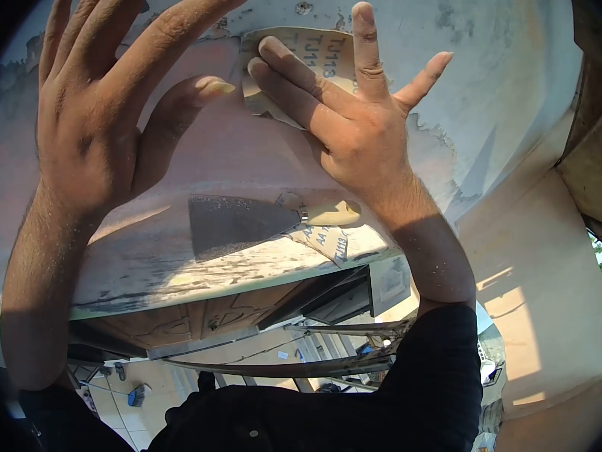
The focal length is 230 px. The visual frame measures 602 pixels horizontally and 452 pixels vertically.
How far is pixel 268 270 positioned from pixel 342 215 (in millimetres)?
113

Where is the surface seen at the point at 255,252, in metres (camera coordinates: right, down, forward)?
(-0.046, 0.027, 0.230)

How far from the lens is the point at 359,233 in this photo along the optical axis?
32.1 centimetres

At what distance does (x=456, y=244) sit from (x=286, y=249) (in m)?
0.218

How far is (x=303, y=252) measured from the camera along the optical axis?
0.841ft

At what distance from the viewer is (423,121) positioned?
0.256 meters

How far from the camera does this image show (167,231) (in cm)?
19.6

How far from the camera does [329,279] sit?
138.9cm

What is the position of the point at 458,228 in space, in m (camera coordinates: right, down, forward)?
(0.987, 0.018, 1.208)

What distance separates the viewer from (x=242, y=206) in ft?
0.793

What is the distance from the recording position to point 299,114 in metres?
0.152

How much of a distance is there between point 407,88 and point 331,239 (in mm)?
191

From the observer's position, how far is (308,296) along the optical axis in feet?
5.099

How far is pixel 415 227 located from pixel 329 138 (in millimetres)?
132

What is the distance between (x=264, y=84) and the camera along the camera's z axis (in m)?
0.138

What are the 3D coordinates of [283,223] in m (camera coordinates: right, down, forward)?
(-0.019, -0.003, 0.257)
